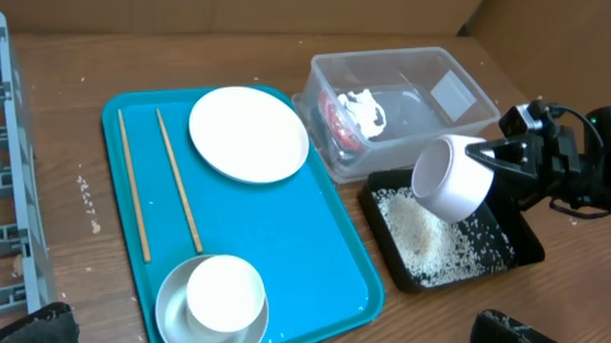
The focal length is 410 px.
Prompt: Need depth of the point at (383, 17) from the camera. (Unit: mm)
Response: The point at (383, 17) sits about 918 millimetres away.

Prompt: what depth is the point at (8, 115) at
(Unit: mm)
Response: Depth: 408 millimetres.

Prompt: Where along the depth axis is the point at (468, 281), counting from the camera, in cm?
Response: Estimated at 63.1 centimetres.

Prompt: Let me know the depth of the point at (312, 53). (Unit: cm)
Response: About 83.3 centimetres.

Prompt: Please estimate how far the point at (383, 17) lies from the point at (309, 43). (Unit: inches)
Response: My estimate is 7.5 inches.

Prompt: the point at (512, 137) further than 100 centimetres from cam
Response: No.

